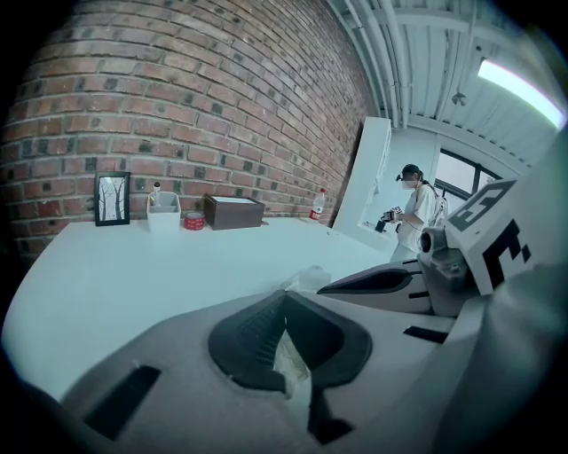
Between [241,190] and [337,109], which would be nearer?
[241,190]

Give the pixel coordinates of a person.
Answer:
(410, 206)

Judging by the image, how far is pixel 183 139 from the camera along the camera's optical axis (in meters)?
0.32

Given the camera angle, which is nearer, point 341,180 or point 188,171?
point 188,171

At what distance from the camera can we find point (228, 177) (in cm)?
48.8

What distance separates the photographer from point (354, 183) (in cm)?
120.0

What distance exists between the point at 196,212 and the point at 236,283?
0.35 meters

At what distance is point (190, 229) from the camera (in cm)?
35.6

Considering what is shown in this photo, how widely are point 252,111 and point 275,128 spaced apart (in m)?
0.14

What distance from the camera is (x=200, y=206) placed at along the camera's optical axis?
17.67 inches

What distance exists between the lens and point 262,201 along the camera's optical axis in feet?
2.17

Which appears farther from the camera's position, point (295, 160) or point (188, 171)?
point (295, 160)

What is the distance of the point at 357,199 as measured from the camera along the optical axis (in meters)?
1.21

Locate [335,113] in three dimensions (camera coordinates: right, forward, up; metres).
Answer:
(0.366, 0.771, 0.817)

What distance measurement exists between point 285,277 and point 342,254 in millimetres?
307

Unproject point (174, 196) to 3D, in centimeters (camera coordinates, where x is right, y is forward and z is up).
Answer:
(-35.8, 36.0, 9.4)

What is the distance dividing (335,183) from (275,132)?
829 mm

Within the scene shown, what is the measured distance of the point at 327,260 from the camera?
1.408 feet
